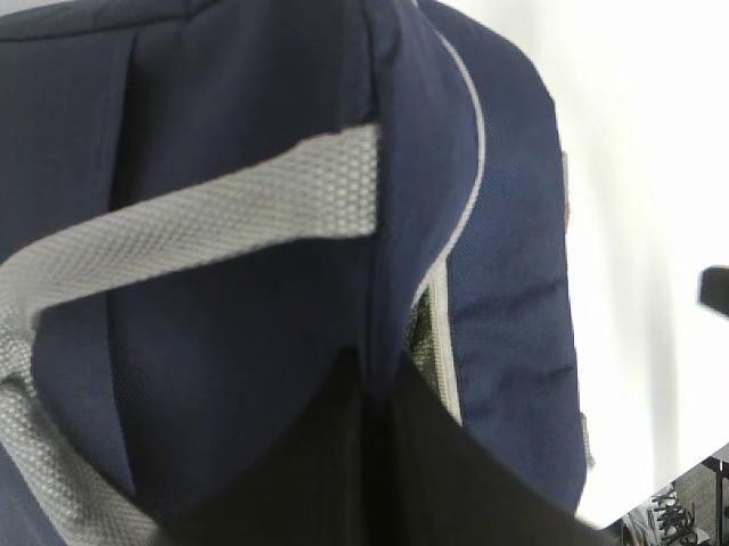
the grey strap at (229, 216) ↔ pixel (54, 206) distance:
2 in.
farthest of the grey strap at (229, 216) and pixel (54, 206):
Pixel (54, 206).
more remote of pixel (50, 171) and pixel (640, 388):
Pixel (640, 388).
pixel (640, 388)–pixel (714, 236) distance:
8 in.
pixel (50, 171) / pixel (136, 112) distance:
1 in.
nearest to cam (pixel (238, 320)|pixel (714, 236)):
Pixel (238, 320).
